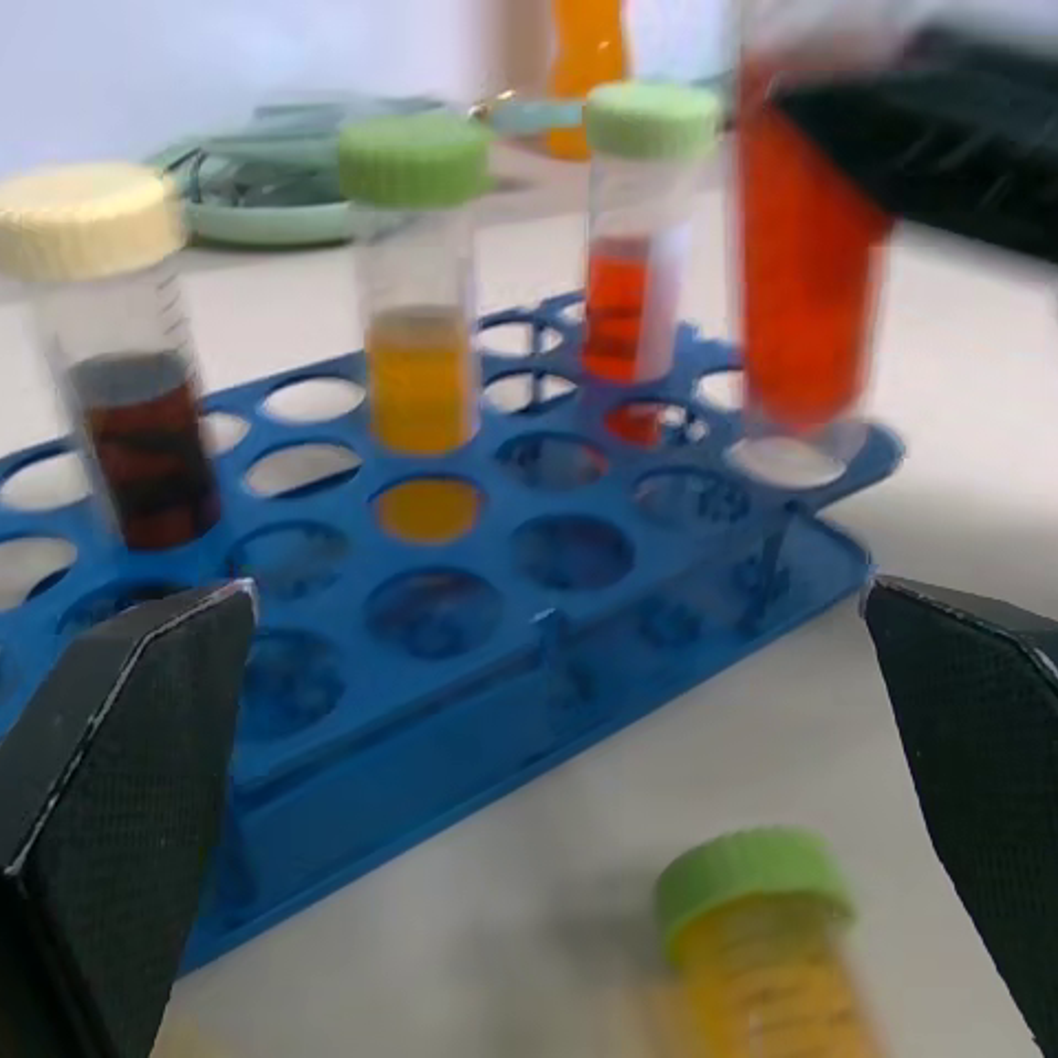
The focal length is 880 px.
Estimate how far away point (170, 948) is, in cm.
7.4
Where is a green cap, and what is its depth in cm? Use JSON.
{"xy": [408, 159], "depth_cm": 17.9}
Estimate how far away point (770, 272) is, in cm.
17.1
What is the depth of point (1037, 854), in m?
0.070
